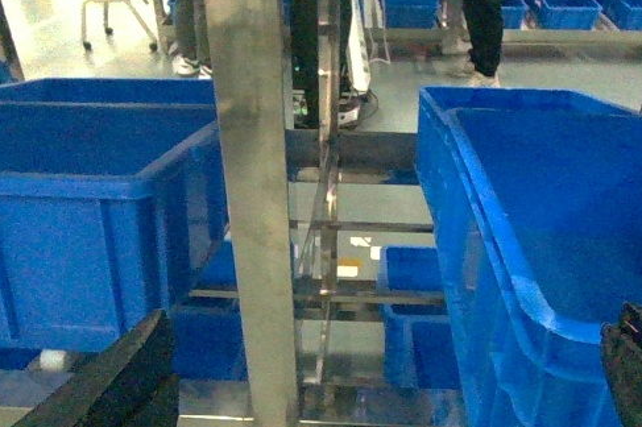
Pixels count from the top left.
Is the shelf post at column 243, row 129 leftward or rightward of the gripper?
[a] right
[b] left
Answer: [b] left
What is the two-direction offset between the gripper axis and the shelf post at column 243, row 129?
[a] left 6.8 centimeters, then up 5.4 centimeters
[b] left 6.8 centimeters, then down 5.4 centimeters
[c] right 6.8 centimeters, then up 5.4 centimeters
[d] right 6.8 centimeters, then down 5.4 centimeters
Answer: [b] left 6.8 centimeters, then down 5.4 centimeters
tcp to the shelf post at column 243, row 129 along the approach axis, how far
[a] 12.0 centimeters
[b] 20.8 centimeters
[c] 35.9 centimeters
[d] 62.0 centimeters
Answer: [b] 20.8 centimeters
